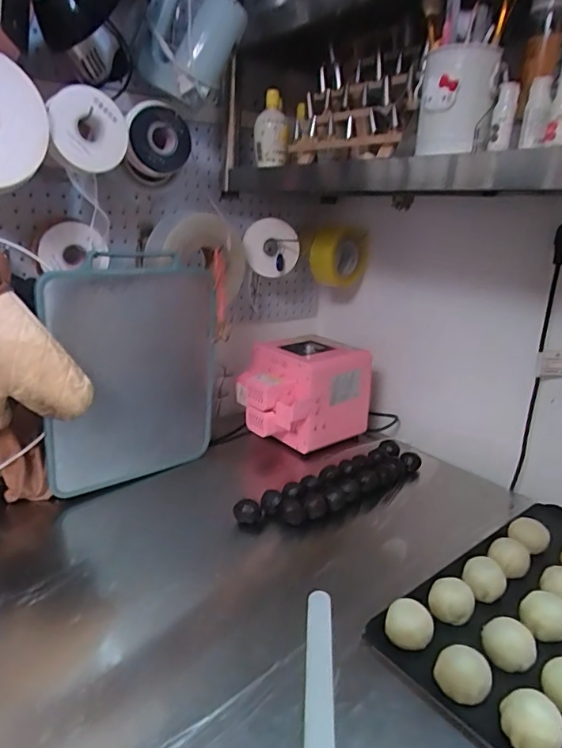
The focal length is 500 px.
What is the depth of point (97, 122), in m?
0.666
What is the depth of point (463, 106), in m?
0.539
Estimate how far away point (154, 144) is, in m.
0.754
